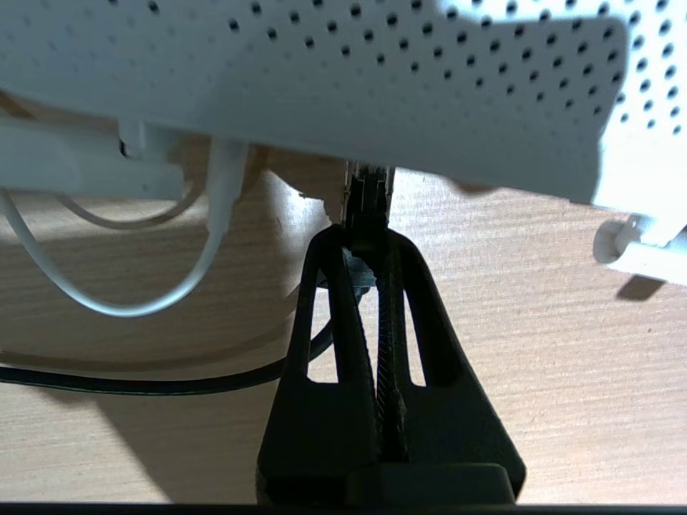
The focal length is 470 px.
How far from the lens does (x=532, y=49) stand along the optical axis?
0.088 m

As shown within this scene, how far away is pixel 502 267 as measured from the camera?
0.163m

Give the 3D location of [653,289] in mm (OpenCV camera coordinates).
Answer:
(117, 12, 180)

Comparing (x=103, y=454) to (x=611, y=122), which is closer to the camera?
(x=611, y=122)

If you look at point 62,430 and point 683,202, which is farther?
point 62,430

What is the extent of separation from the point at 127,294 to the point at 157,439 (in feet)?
0.253

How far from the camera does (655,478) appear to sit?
0.255m

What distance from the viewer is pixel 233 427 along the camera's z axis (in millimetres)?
196

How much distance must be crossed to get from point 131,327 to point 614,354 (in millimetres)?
194

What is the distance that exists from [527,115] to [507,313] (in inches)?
3.90

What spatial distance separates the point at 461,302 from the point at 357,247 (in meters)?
0.067

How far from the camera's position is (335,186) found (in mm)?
142

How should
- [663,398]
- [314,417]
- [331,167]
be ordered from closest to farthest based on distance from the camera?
[314,417] → [331,167] → [663,398]

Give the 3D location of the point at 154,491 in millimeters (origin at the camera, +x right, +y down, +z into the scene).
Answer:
(-90, 111, 215)

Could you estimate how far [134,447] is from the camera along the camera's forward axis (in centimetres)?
19.7

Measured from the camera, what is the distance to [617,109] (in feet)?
0.320

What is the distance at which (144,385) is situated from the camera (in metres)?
0.176

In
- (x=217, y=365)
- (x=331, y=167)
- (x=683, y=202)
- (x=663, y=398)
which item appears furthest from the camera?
(x=663, y=398)

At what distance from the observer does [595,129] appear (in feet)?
0.326

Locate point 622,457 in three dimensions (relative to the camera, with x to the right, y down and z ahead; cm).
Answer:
(14.3, 10.3, 24.3)

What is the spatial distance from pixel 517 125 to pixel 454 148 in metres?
0.013

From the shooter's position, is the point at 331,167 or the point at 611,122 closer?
the point at 611,122

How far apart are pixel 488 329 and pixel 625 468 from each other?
14.2cm
